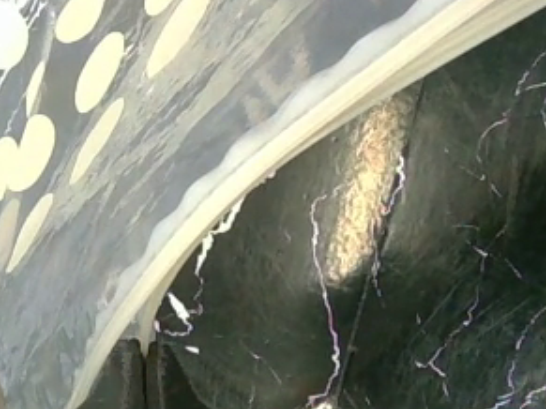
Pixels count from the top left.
From the viewpoint of this photo, the point at column 470, row 327 is 23.1cm away.
Along the camera's viewing axis, the point at column 439, row 304 is 23.4cm out.
The estimated distance from the point at column 477, row 49 to the point at column 439, row 304 is 7.6cm.
In camera coordinates, the point at column 336, row 160 has a depth of 24.6cm.
Relative to the camera, the point at column 477, row 49 sits at a depth of 22.4cm.
From where the picture was taken, the point at column 361, row 154 is about 24.2cm away.
